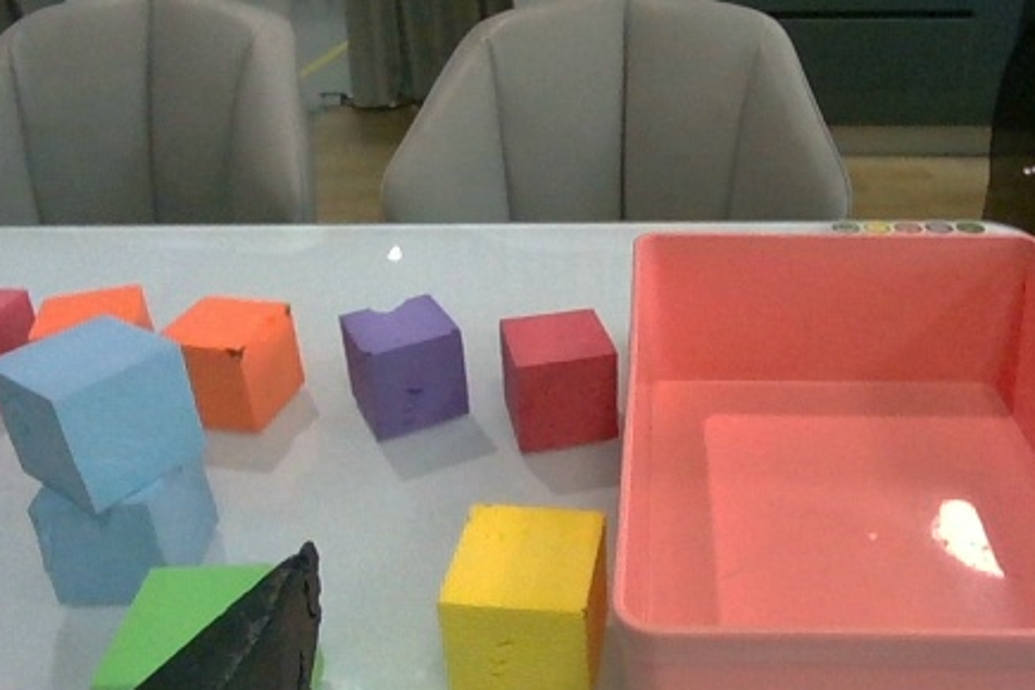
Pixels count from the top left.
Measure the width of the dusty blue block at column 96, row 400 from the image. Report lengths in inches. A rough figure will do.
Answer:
3
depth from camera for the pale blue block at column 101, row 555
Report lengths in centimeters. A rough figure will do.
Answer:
44
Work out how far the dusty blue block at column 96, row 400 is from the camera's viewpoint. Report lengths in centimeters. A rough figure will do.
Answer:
41
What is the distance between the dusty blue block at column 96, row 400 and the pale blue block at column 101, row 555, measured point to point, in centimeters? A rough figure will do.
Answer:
9
